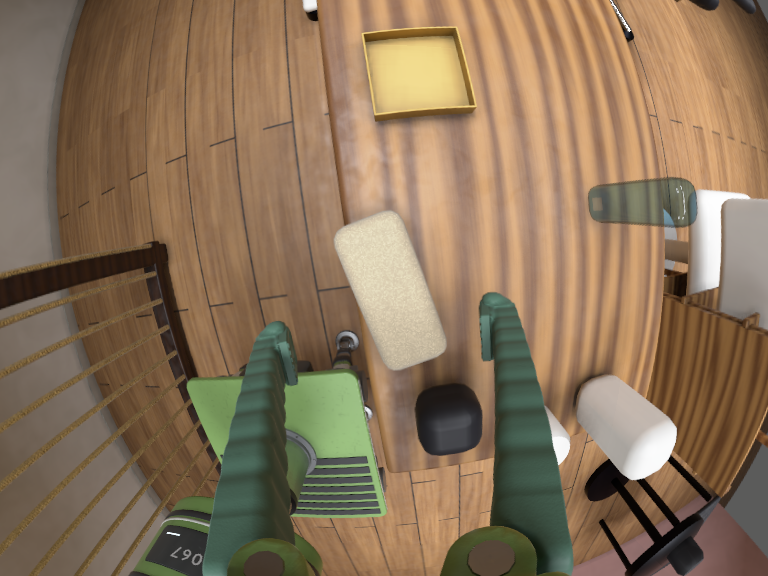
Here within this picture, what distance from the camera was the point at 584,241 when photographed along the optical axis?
387 millimetres

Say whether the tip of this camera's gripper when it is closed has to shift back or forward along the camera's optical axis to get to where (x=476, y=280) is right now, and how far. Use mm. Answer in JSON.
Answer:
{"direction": "forward", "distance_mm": 170}

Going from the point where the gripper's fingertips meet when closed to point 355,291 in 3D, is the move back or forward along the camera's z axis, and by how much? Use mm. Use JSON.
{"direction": "forward", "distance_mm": 141}

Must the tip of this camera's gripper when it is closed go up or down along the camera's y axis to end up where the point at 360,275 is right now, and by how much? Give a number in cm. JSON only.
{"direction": "up", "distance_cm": 4.8}

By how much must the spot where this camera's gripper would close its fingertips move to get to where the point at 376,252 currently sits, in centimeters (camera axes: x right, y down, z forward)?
(-1.0, -7.5, 12.4)

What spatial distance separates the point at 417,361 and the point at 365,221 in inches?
7.32

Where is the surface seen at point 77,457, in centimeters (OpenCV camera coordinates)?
(-188.9, 104.5, 101.2)

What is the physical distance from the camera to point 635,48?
91.0 centimetres

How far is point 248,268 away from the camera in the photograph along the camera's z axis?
3.911 ft

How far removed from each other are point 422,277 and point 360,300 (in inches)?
3.14

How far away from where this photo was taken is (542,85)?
34.0 cm

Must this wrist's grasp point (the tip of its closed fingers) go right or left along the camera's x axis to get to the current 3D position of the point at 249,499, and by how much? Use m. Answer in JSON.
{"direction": "left", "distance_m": 0.038}

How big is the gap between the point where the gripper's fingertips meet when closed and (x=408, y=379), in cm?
22.6

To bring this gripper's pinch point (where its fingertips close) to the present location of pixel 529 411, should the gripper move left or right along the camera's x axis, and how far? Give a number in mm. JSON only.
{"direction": "right", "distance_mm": 47}

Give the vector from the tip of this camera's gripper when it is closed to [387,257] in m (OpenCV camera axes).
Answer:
(0.003, -0.069, 0.125)

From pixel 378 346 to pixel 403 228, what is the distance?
5.90 inches

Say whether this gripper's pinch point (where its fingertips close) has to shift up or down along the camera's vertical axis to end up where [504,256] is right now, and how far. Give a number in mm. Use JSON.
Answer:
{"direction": "up", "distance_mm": 76}

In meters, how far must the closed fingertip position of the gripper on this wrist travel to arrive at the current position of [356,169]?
0.24

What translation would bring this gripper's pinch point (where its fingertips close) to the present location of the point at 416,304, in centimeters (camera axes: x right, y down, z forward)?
(3.7, -1.4, 13.6)

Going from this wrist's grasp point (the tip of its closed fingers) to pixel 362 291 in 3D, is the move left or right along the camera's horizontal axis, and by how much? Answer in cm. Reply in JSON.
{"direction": "left", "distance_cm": 2.7}
